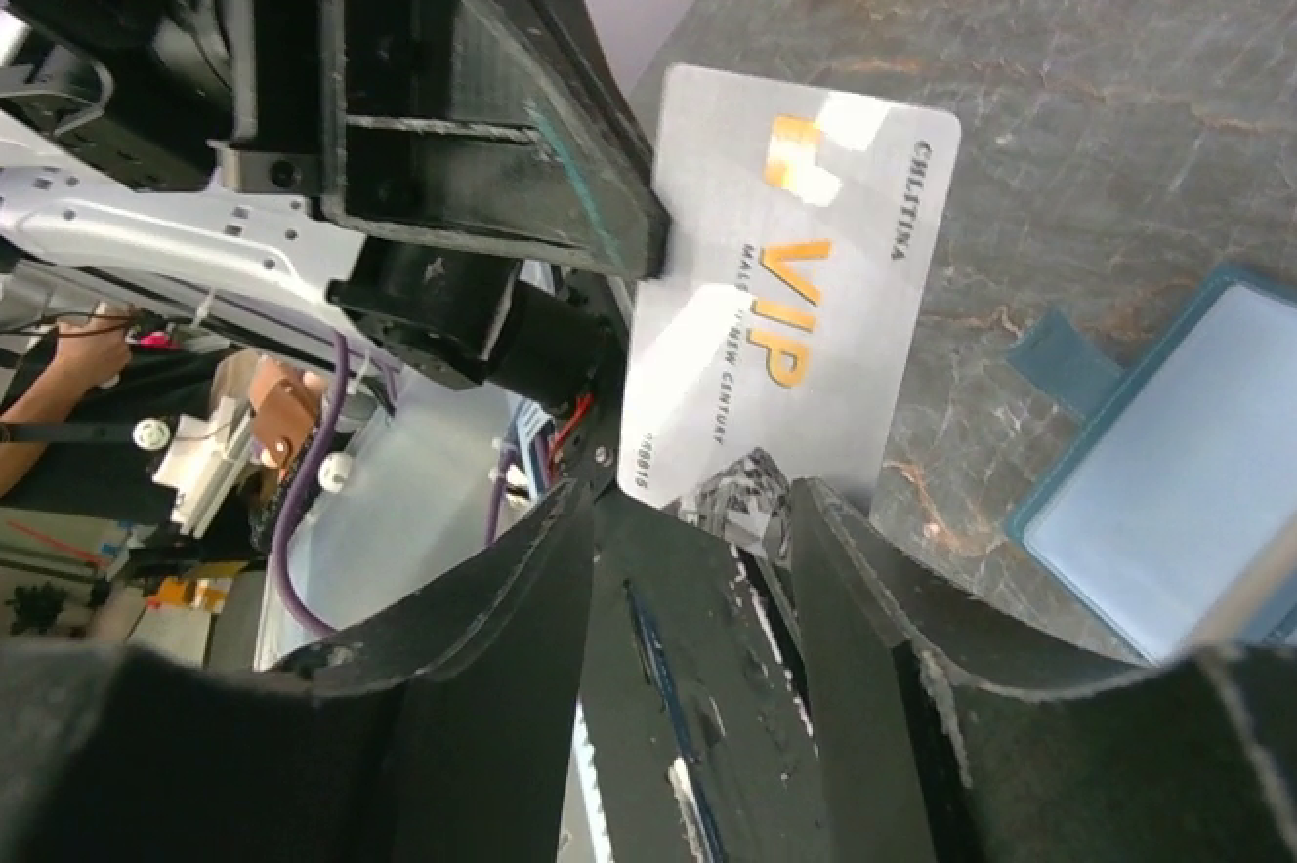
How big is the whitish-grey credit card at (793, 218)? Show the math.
Physical size ≈ 6.3 cm
Opposite edges: (754, 450), (816, 88)
Size in the image = √((816 − 754)² + (450 − 88)²) = 367 px
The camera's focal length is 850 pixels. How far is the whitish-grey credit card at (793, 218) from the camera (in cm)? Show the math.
Distance = focal length × physical size ÷ size in the image = 850 × 6.3 ÷ 367 = 14.6 cm
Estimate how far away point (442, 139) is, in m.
0.18
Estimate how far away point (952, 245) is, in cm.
33.8
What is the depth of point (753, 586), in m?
0.35
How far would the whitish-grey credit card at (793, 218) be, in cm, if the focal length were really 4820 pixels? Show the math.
Distance = focal length × physical size ÷ size in the image = 4820 × 6.3 ÷ 367 = 82.7 cm
